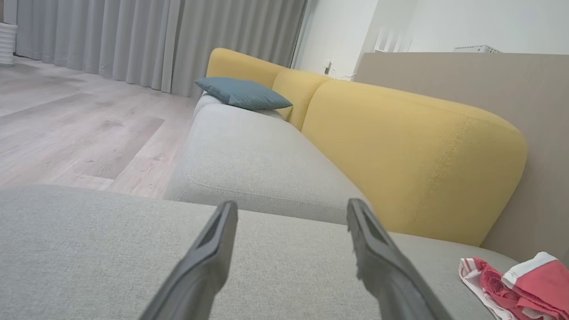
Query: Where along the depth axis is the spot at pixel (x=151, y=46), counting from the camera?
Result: about 341.6 cm
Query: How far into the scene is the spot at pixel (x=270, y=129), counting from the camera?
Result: about 127.9 cm
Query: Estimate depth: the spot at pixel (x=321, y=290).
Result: about 32.3 cm
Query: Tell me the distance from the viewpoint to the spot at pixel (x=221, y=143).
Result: about 86.7 cm
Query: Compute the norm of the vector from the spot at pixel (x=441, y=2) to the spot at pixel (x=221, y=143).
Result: about 164.2 cm
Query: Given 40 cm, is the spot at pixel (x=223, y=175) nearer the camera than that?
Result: no
